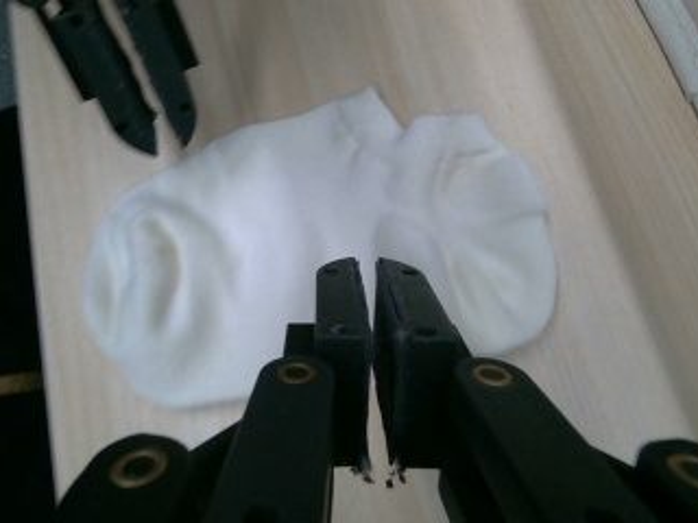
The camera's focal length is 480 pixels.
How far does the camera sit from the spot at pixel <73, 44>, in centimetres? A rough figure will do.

Roughly 11 centimetres

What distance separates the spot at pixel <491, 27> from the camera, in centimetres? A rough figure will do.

Roughly 17 centimetres

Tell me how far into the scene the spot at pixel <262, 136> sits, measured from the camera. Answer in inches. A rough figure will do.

Roughly 6 inches

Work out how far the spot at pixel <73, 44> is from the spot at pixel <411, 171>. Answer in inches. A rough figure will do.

Roughly 4 inches

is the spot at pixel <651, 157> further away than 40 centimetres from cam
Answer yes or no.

No

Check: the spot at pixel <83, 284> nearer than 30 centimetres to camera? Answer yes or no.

Yes

